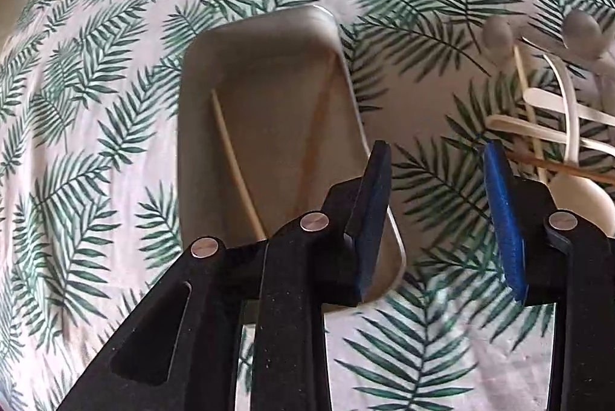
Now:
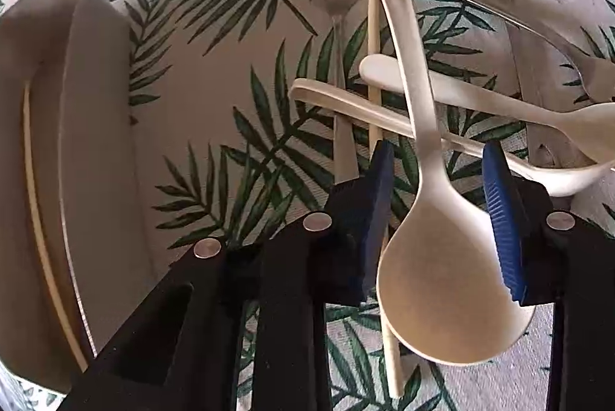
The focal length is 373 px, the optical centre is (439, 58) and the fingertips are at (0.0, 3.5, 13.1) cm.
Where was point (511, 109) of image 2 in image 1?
[603, 118]
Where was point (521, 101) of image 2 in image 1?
[608, 115]
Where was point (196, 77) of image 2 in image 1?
[411, 97]
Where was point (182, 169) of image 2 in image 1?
[412, 152]
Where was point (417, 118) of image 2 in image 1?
[571, 128]
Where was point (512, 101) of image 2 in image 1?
[604, 114]
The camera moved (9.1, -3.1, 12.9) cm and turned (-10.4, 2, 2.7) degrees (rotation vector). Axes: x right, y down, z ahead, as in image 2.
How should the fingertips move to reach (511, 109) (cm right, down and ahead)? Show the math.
Same point in image 1: (603, 118)
Lens distortion: too large to triangulate
Depth ≈ 15.4 cm
Right of the camera = (x − centre x) × depth / focal length = (511 − 439) × 15.4 / 373 = 3.0 cm
Down from the camera = (y − centre y) × depth / focal length = (109 − 58) × 15.4 / 373 = 2.1 cm
Offset = (right, down, depth) − fingertips = (3.0, 2.1, 15.4) − (0.0, 3.5, 13.1) = (3.0, -1.4, 2.3) cm
Is that point where the fingertips would close? no
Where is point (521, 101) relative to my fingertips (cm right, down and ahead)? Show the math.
Same point in image 1: (608, 115)
Lens distortion: too large to triangulate
Depth ≈ 15.6 cm
Right of the camera = (x − centre x) × depth / focal length = (521 − 439) × 15.6 / 373 = 3.4 cm
Down from the camera = (y − centre y) × depth / focal length = (101 − 58) × 15.6 / 373 = 1.8 cm
Offset = (right, down, depth) − fingertips = (3.4, 1.8, 15.6) − (0.0, 3.5, 13.1) = (3.4, -1.7, 2.5) cm
Is that point where the fingertips would close? no
